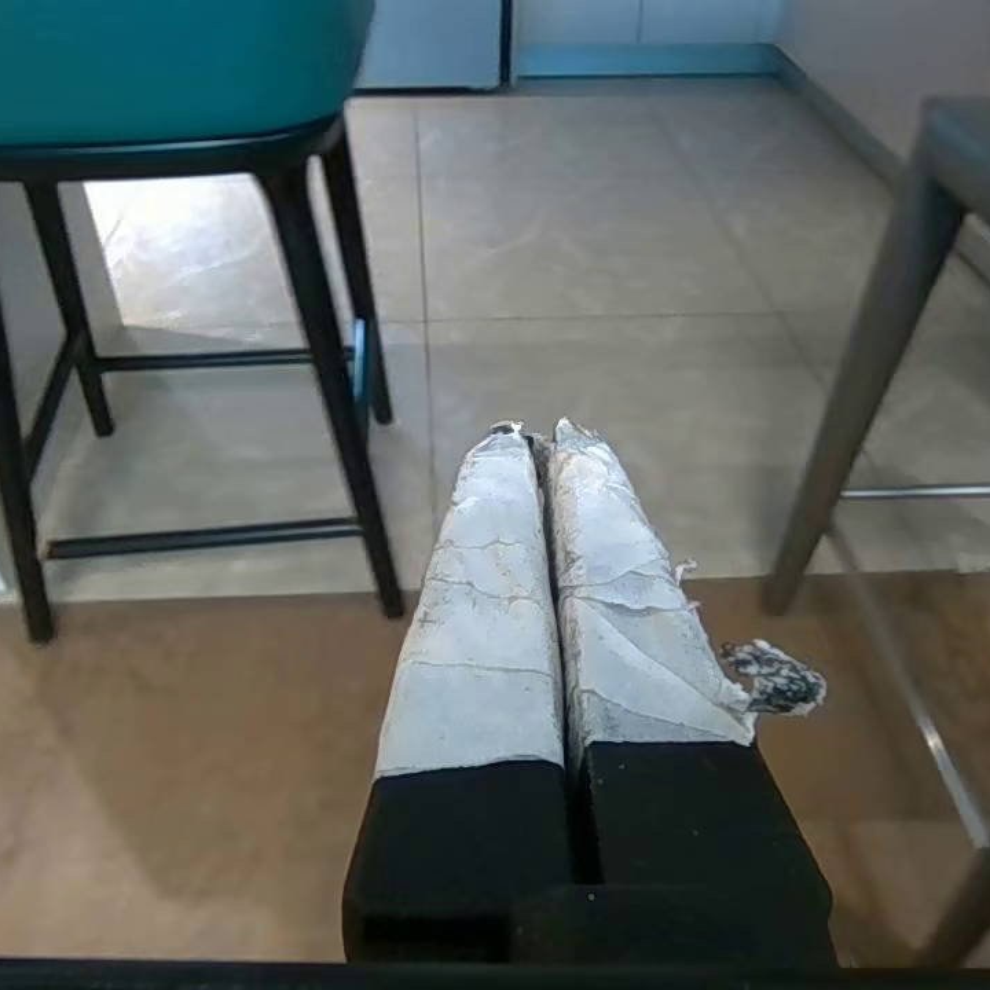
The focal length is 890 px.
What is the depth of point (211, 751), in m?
0.882
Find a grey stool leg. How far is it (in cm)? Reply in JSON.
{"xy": [927, 211], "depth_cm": 68.0}
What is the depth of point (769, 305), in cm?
150.9
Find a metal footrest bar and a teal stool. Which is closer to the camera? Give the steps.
Metal footrest bar: at (334, 527), depth ~ 92.9 cm
Teal stool: at (35, 94), depth ~ 59.4 cm
Compare the depths: 59.4 < 92.9
Answer: teal stool
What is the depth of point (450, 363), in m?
1.381
